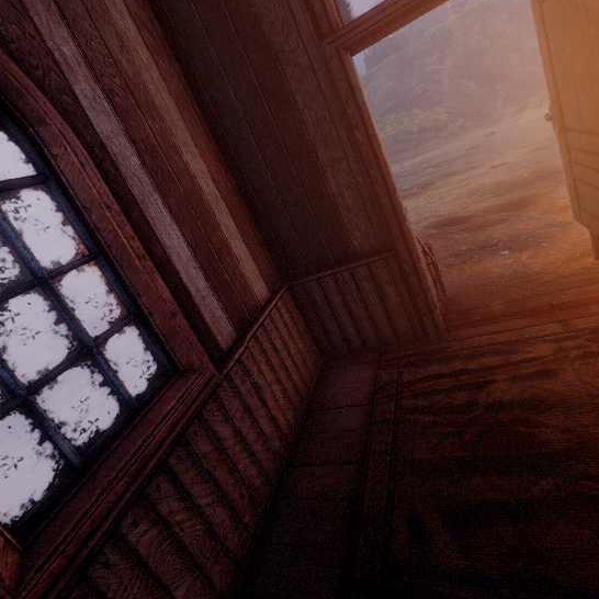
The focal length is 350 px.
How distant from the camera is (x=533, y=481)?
1656 mm

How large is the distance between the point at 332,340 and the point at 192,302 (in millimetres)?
1535

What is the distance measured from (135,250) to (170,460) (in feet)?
3.27

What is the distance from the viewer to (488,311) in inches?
113

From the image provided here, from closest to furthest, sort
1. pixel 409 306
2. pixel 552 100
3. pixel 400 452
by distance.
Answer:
1. pixel 400 452
2. pixel 409 306
3. pixel 552 100

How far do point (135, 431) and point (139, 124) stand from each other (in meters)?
1.70

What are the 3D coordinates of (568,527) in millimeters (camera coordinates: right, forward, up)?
(1056, 1453, -891)

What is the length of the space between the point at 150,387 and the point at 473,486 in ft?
5.30

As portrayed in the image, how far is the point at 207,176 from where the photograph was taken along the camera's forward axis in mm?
2502

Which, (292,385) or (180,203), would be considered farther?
(292,385)

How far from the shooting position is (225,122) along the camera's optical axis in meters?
2.61

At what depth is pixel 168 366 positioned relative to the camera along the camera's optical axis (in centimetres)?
180

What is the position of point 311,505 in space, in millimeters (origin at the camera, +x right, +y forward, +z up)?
(62, 2054, -1165)

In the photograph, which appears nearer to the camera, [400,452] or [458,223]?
[400,452]

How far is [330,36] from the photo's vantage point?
6.90ft

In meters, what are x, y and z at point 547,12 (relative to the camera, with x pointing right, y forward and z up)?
(2.01, 2.80, 2.33)

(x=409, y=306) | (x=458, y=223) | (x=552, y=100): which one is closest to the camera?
(x=409, y=306)

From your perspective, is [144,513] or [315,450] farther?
[315,450]

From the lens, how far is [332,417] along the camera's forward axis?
262cm

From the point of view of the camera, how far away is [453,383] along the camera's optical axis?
239 centimetres

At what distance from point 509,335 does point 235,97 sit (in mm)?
2640

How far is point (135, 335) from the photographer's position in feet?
5.85

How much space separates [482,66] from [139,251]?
34.7 metres
